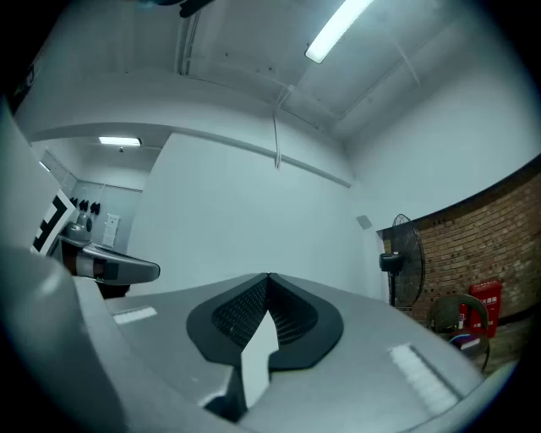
1. Give the 3D distance separating the spot at pixel (275, 93) and the spot at pixel (219, 126). I need it in cm.
The distance is about 113 centimeters.
2. What depth would a depth sensor at the camera report for the spot at pixel (311, 121)? I need it in cm.
Its depth is about 176 centimeters.
3. Please tell me the depth of the spot at pixel (219, 126) as seen from the camera. I need it in cm.
Around 101 centimeters.
4. How much distance separates the camera from the spot at pixel (284, 163)? I need it in cm.
Its depth is about 127 centimeters.
